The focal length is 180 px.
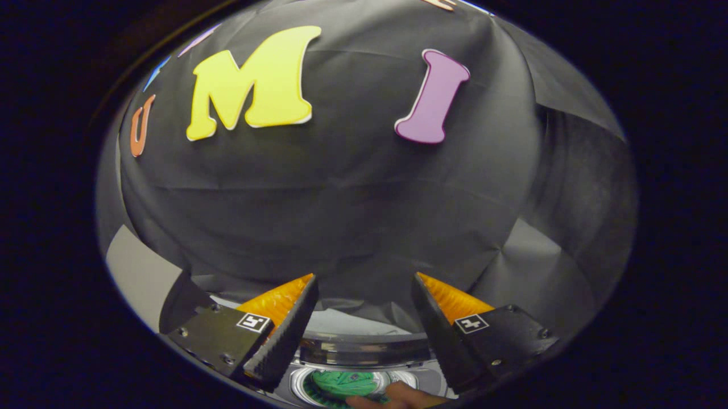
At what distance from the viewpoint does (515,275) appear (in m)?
0.392

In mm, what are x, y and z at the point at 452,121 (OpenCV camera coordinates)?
(176, -209, 316)

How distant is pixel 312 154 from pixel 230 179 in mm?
226

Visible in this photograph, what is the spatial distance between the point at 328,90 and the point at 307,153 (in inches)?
6.02

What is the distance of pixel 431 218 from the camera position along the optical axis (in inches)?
18.92

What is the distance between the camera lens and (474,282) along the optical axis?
0.544 meters

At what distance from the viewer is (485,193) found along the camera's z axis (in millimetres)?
432

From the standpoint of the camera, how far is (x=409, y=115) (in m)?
0.309

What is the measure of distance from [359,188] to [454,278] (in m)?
0.532

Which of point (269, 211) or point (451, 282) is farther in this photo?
point (451, 282)

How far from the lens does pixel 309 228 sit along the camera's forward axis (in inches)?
18.04

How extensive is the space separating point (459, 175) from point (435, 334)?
412mm

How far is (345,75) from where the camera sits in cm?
24.4

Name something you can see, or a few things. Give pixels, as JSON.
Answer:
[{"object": "washing machine", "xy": [364, 349]}]

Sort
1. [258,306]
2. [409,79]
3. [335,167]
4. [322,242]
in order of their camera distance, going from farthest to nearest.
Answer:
1. [322,242]
2. [335,167]
3. [409,79]
4. [258,306]

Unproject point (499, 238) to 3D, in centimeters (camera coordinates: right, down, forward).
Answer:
(43.5, 12.0, 48.9)

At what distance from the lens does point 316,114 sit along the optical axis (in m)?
0.291

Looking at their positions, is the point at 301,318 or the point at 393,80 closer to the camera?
the point at 301,318
